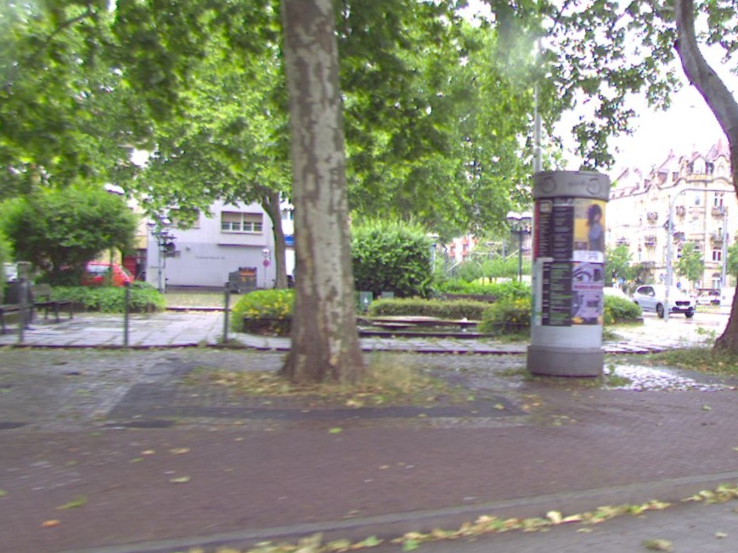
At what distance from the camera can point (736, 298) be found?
13.5 metres

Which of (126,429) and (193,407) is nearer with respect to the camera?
(126,429)

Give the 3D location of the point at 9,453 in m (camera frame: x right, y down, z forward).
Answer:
(-2.56, 1.24, 6.49)

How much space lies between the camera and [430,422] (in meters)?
7.89

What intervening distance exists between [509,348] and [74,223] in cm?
1531

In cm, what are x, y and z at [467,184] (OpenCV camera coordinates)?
(597, -527, 5007)

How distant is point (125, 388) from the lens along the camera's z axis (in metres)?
9.63

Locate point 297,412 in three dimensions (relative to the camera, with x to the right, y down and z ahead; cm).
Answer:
(-67, 130, 845)

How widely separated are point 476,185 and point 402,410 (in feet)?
151

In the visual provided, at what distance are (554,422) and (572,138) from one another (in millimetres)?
14712

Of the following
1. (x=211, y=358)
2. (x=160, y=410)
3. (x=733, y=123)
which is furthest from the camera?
(x=733, y=123)

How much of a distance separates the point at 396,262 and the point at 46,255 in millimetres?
10750

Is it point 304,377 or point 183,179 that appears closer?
point 304,377

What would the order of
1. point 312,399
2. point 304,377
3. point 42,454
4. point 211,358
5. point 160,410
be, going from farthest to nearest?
1. point 211,358
2. point 304,377
3. point 312,399
4. point 160,410
5. point 42,454

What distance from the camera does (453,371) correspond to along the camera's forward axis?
1203 cm

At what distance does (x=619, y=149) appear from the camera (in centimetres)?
2063

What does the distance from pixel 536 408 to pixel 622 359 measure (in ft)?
20.0

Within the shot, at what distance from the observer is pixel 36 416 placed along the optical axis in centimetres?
807

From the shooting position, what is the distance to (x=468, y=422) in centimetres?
791

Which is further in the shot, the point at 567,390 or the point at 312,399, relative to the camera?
the point at 567,390

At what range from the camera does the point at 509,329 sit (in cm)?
1726

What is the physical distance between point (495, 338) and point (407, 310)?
283 inches

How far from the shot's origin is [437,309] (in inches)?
939
